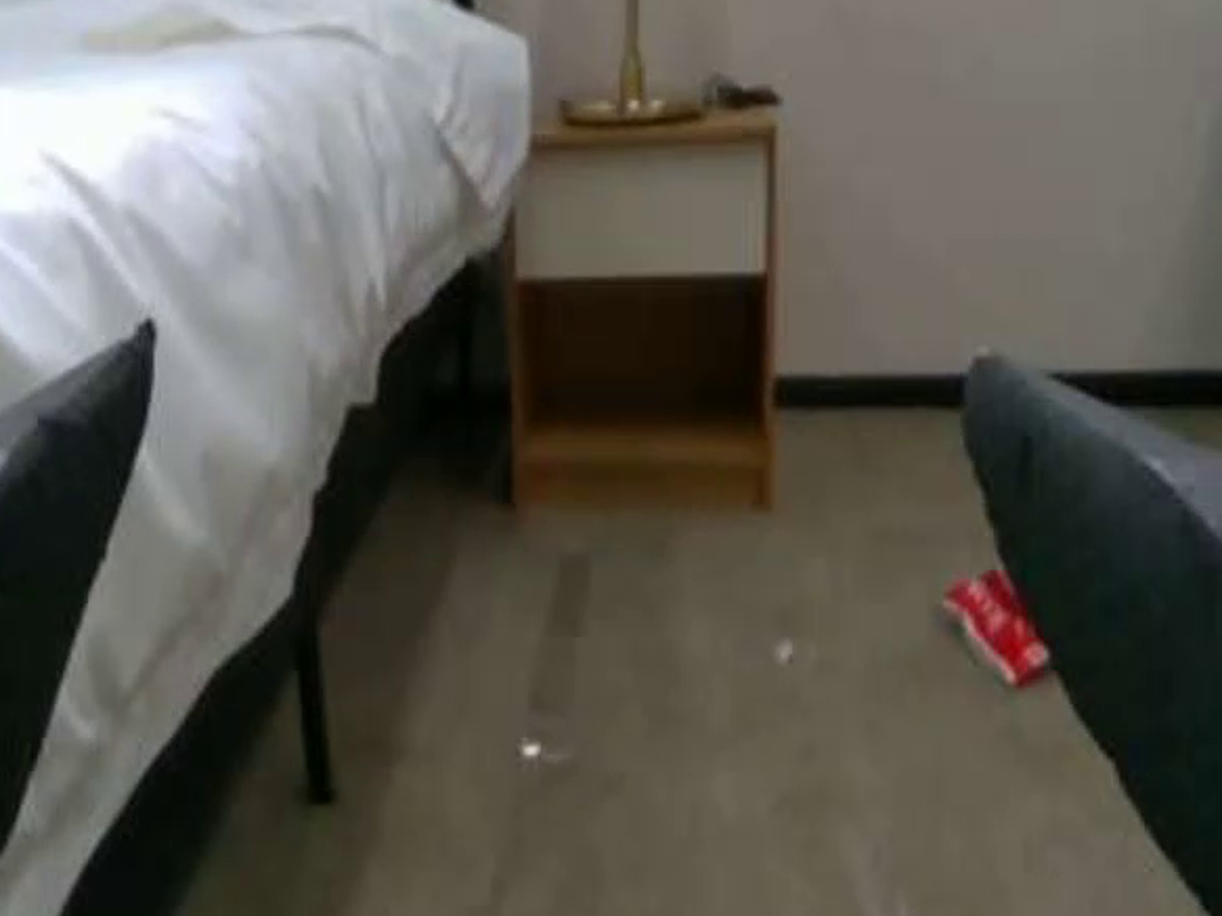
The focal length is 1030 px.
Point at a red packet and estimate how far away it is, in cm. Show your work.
Pixel: (1005, 655)
Edges: (968, 580), (1026, 682)
Apparent span = sqrt((1026 - 968)^2 + (682 - 580)^2) = 117 px
Actual span ≈ 13.9 cm
Distance from the camera = focal length * actual span / apparent span = 1030 * 13.9 / 117 = 122.4 cm
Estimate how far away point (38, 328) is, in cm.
44.1
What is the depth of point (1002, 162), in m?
1.79
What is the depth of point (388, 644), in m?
1.30
